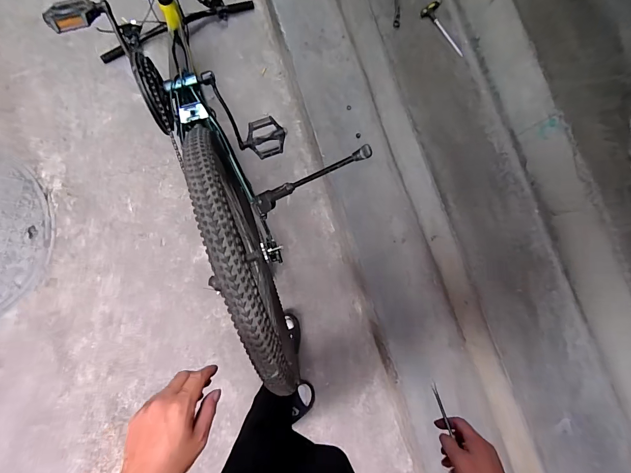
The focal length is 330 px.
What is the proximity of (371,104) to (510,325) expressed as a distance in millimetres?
914

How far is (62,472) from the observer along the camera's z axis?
3.670ft

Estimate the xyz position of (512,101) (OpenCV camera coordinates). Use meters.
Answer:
(0.631, -0.436, 1.082)

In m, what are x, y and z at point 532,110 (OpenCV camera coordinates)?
(0.660, -0.384, 1.027)

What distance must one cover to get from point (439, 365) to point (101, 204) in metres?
1.44

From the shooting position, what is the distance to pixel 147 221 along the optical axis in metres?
1.26

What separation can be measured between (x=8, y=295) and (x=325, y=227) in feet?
3.98

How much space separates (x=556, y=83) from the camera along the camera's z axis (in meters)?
0.93

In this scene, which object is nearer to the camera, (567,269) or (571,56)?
(571,56)

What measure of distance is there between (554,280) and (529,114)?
1.789 ft

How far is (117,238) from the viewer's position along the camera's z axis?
4.066 ft

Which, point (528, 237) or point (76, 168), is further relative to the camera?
point (76, 168)

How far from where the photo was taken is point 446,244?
1.14 metres

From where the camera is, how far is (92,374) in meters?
1.17

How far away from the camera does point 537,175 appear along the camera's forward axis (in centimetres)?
109.0

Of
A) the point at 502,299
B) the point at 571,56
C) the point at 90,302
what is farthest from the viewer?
the point at 90,302

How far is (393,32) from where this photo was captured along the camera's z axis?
1.13 metres

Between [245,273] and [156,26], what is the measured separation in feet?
4.31

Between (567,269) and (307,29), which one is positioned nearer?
(567,269)

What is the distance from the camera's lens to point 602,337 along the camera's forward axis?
1.07m

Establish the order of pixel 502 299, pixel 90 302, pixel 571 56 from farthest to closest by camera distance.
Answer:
pixel 90 302 → pixel 502 299 → pixel 571 56

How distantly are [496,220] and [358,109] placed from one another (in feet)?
2.10

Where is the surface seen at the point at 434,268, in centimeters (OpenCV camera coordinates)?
(44.8, 12.1, 127.2)
